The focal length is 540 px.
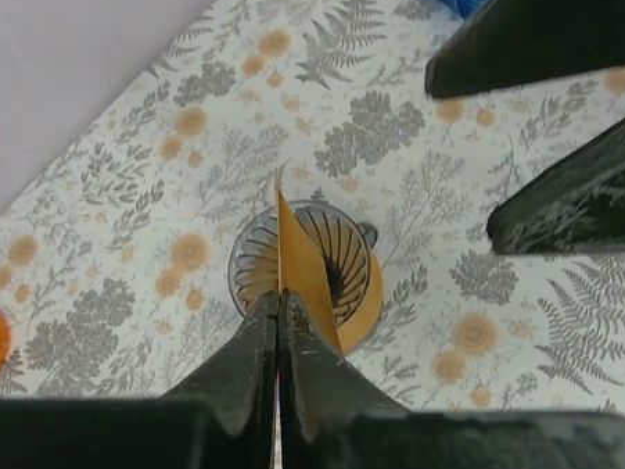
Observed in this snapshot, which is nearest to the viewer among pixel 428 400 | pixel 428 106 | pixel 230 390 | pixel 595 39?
pixel 230 390

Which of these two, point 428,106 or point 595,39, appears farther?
point 428,106

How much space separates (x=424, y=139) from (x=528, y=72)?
44.9 cm

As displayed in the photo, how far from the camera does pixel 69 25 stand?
0.603 metres

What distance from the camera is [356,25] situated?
678mm

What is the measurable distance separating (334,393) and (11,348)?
640 millimetres

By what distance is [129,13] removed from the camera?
25.71 inches

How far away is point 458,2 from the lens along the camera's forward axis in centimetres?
64.8

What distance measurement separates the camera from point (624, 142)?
108mm

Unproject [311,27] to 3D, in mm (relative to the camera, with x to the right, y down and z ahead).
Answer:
(-2, -263, 690)

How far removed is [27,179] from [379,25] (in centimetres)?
48.7

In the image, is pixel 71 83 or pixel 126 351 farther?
pixel 71 83

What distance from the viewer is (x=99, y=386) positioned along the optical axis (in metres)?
0.573

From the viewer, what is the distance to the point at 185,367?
56.5 cm

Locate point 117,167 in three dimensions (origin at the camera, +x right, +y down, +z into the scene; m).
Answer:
(-0.245, -0.084, 0.667)

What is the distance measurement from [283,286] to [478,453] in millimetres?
113

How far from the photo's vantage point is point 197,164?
0.647 meters

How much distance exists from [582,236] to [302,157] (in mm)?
520

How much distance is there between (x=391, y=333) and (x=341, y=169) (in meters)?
0.190

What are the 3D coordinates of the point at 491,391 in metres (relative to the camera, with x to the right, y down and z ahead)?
(0.165, 0.146, 0.509)

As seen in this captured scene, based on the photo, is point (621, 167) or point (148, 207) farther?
point (148, 207)

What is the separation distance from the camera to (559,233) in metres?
0.119

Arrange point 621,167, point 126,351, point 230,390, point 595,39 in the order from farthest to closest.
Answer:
point 126,351 > point 595,39 > point 621,167 > point 230,390
